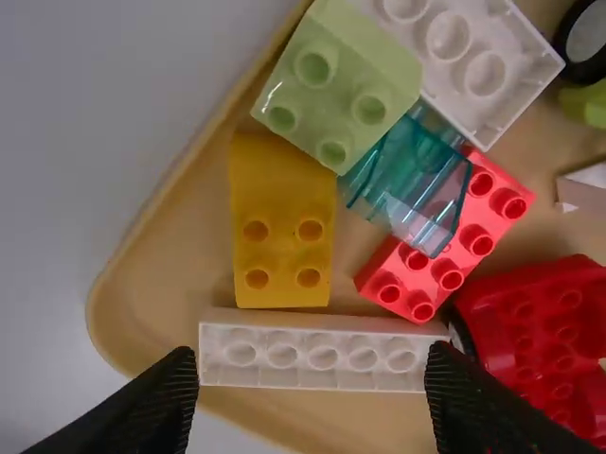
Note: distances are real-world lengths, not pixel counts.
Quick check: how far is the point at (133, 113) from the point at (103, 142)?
Approximately 1.5 cm.

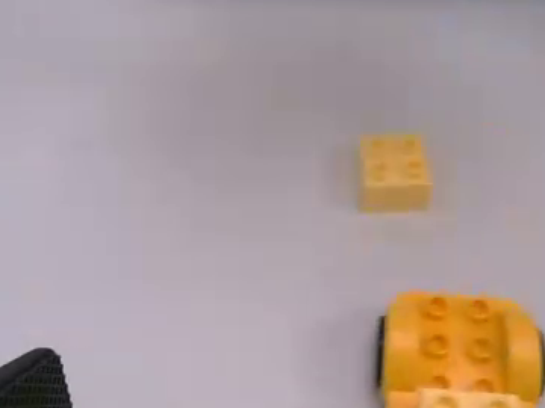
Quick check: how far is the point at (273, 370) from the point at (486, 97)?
Approximately 20.6 cm.

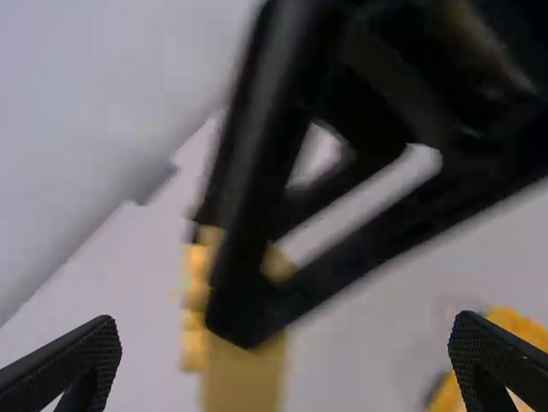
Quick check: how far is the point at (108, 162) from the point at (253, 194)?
Approximately 40.9 cm.

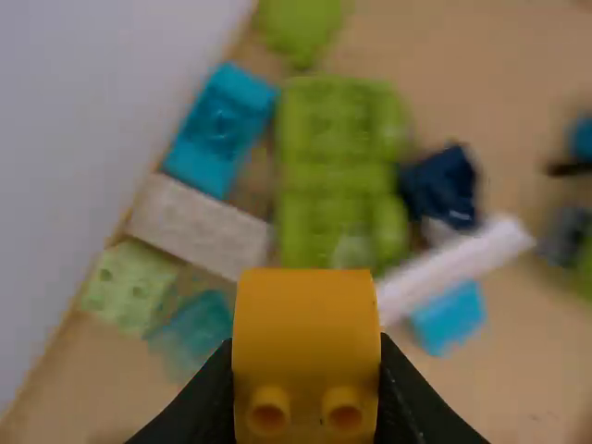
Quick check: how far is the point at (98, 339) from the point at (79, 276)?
Approximately 3.5 cm.

